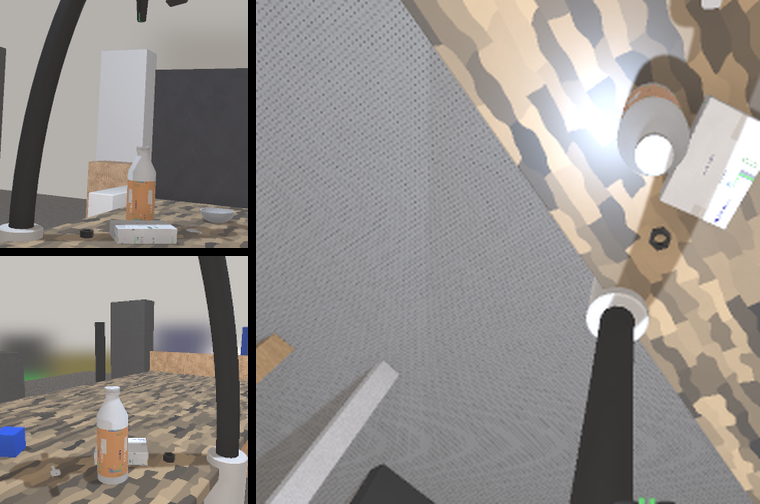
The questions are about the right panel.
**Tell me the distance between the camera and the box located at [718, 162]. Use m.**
About 0.47 m

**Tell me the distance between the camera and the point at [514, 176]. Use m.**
About 1.30 m

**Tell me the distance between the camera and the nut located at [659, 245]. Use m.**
About 0.56 m

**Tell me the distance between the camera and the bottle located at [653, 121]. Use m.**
About 0.36 m

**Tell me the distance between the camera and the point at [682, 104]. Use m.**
About 0.49 m

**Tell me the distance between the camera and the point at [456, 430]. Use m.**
About 1.82 m

